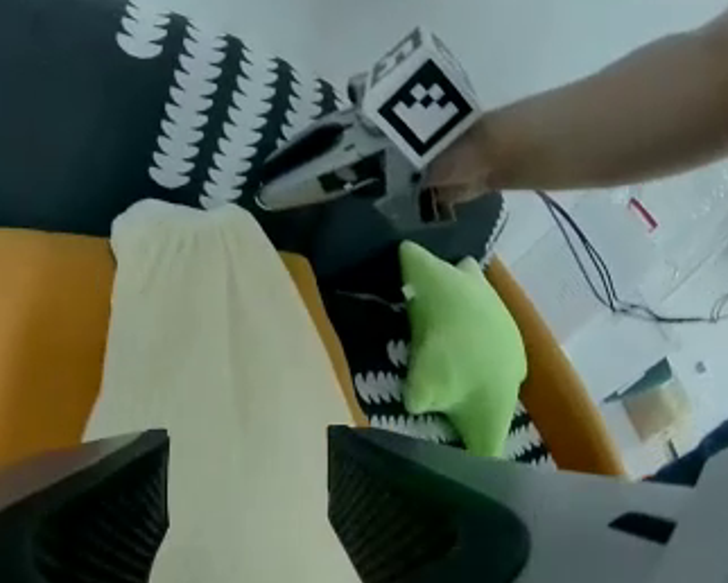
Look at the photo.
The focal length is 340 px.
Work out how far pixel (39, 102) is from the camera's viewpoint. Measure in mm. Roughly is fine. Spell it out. one hundred ninety-six millimetres
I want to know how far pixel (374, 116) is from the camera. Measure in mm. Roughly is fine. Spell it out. two hundred thirty-one millimetres
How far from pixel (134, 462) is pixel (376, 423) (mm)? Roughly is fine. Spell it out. four hundred thirty-eight millimetres
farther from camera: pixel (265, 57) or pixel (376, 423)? pixel (376, 423)
